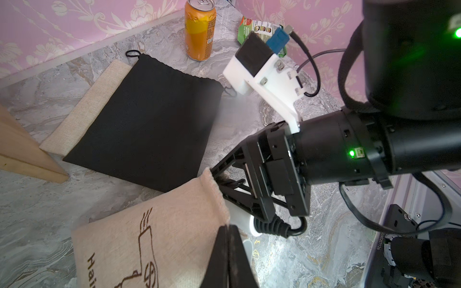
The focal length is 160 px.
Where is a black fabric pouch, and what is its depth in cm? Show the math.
Pixel: (143, 143)
Endpoints: (126, 180), (163, 63)
Size in pixels = √((163 - 126)² + (180 - 63)²) = 123 px
Real size ≈ 24.2 cm
Depth = focal length · real size / size in pixels = 160 · 24.2 / 123 = 31.5 cm
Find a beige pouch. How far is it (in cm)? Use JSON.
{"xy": [69, 132], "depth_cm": 28.8}
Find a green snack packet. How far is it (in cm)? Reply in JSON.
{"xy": [263, 28], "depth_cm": 48.1}
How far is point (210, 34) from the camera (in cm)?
35.6
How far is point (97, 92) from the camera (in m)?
0.32
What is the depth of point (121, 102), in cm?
31.1
